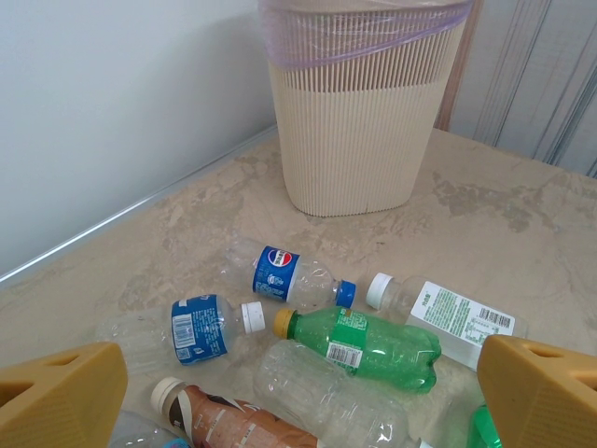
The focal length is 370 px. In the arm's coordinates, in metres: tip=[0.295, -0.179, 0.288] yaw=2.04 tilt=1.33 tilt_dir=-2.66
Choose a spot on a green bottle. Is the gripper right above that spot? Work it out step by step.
Green bottle: pixel (378, 349)
Going straight down, the gripper lands: below the image
Error right in the image ≈ 0.065 m
Error up in the image ≈ 0.128 m
Image right, in the arm's axes = (cos(yaw), sin(yaw)) = (cos(2.04), sin(2.04)) = (-0.452, 0.892)
Image up, in the arm's axes = (-sin(yaw), cos(yaw)) = (-0.892, -0.452)
Move = error right × image right + error up × image up = 0.065 × (-0.452, 0.892) + 0.128 × (-0.892, -0.452) = (-0.144, 0.000) m
Target = tip + move = (0.295, -0.179) + (-0.144, 0.000) = (0.151, -0.179) m
Distance to move = √((-0.144)² + 0.000²) = 0.144 m
Lined up (within 0.02 m)? 0.144 ≥ 0.02, so no
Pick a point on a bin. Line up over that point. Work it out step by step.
Bin: pixel (359, 67)
Going straight down, the gripper lands: below the image
Error right in the image ≈ 0.064 m
Error up in the image ≈ 0.356 m
Image right, in the arm's axes = (cos(yaw), sin(yaw)) = (cos(2.04), sin(2.04)) = (-0.452, 0.892)
Image up, in the arm's axes = (-sin(yaw), cos(yaw)) = (-0.892, -0.452)
Move = error right × image right + error up × image up = 0.064 × (-0.452, 0.892) + 0.356 × (-0.892, -0.452) = (-0.346, -0.104) m
Target = tip + move = (0.295, -0.179) + (-0.346, -0.104) = (-0.051, -0.283) m
Distance to move = √((-0.346)² + (-0.104)²) = 0.361 m
Already lined up (within 0.02 m)? 0.361 ≥ 0.02, so no
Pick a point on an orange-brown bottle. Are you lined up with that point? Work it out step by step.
Orange-brown bottle: pixel (216, 422)
Going straight down, the gripper lands: below the image
Error right in the image ≈ -0.073 m
Error up in the image ≈ 0.068 m
Image right, in the arm's axes = (cos(yaw), sin(yaw)) = (cos(2.04), sin(2.04)) = (-0.452, 0.892)
Image up, in the arm's axes = (-sin(yaw), cos(yaw)) = (-0.892, -0.452)
Move = error right × image right + error up × image up = -0.073 × (-0.452, 0.892) + 0.068 × (-0.892, -0.452) = (-0.028, -0.096) m
Target = tip + move = (0.295, -0.179) + (-0.028, -0.096) = (0.267, -0.275) m
Distance to move = √((-0.028)² + (-0.096)²) = 0.100 m
Lined up (within 0.02 m)? 0.100 ≥ 0.02, so no
